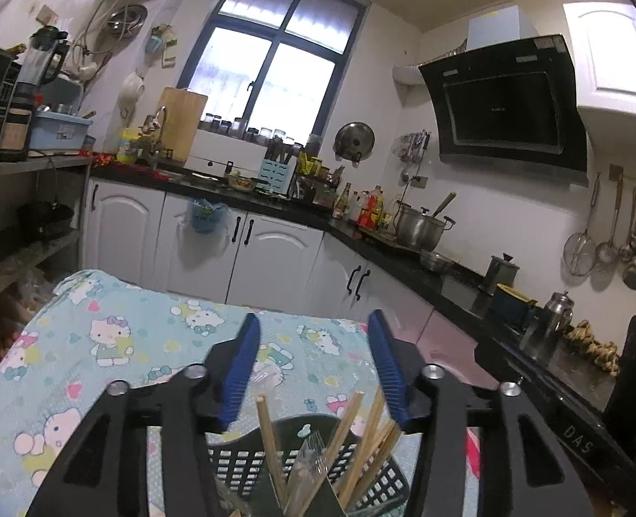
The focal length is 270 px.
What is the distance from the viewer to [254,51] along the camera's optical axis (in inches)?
61.09

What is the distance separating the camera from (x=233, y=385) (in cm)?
7.9

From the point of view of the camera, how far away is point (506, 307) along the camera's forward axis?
1.968 ft

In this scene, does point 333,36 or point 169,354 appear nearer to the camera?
point 169,354

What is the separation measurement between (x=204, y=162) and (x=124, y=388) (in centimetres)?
180.9

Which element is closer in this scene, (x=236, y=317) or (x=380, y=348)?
(x=380, y=348)

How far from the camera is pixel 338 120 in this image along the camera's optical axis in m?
1.796

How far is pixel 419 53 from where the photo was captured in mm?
1749

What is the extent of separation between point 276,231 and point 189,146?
2.853 feet

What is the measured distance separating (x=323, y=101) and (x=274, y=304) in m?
1.499

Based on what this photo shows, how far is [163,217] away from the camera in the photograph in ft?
3.687

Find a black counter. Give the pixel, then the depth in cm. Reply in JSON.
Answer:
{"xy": [391, 258], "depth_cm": 94.4}

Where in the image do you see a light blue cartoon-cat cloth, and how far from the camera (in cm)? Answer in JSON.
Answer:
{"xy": [103, 341], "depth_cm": 32.9}

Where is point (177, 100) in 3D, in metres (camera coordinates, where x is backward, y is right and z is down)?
(-1.363, -0.891, -1.010)

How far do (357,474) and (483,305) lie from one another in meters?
0.672

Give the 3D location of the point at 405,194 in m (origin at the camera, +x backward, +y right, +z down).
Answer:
(-1.739, 0.589, -0.428)

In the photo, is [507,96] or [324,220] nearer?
[507,96]

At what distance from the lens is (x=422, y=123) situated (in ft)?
5.519

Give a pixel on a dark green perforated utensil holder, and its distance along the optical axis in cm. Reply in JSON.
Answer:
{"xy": [240, 458], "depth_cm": 17.5}

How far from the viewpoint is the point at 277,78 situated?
1.677 meters
